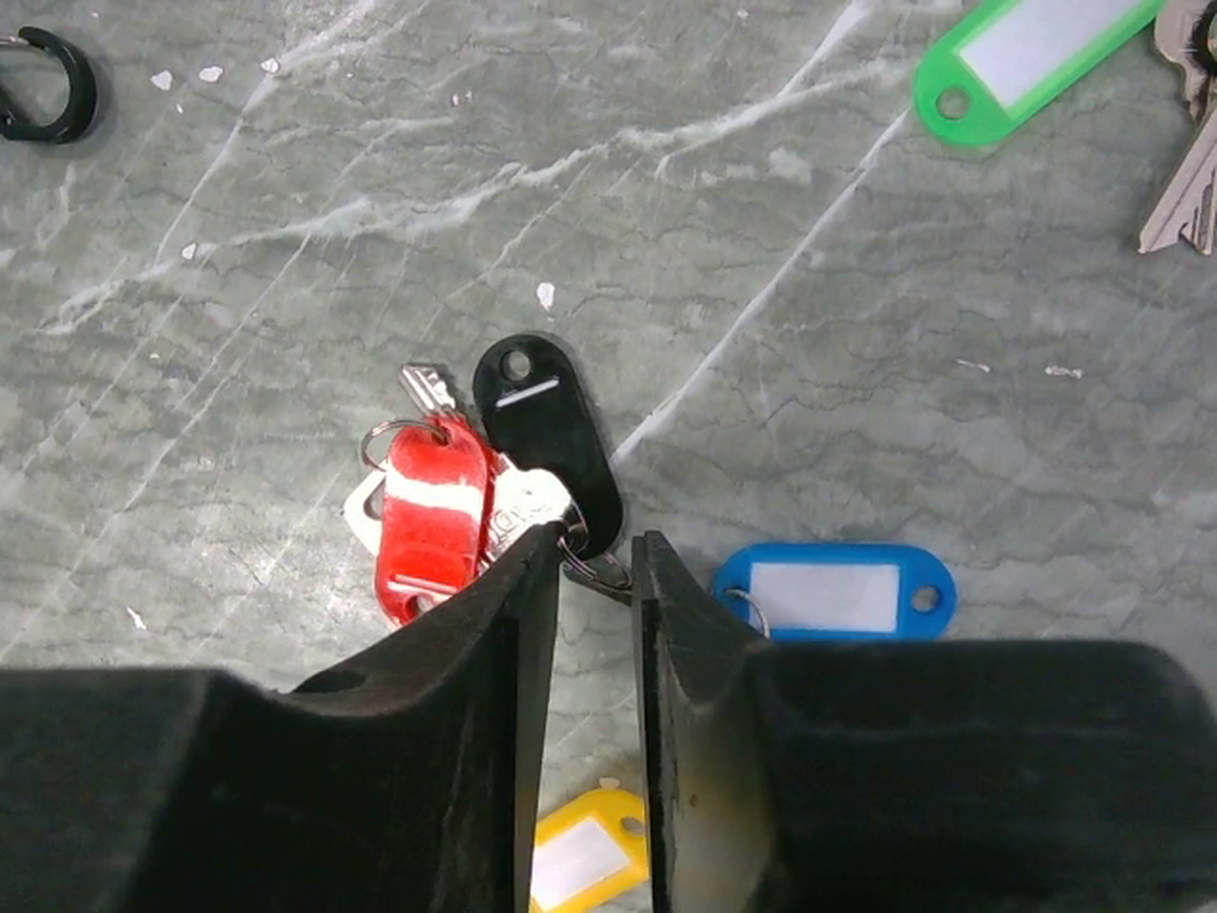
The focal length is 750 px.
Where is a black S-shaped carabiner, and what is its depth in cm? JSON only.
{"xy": [73, 122], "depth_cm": 15.5}
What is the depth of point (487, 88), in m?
0.15
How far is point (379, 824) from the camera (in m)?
0.06
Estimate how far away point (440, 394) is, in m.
0.16
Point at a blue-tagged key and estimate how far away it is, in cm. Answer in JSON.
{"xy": [833, 590], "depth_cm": 15.2}
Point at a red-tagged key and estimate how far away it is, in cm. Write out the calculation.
Location: (438, 484)
Edges: (383, 515), (484, 524)
Size in pixels = √((484 - 383)² + (524 - 515)²) = 101 px
Actual size ≈ 2.2 cm
Depth = focal length × actual size / size in pixels = 750 × 2.2 / 101 = 16.3 cm
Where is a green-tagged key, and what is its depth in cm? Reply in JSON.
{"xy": [1016, 52], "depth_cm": 13.6}
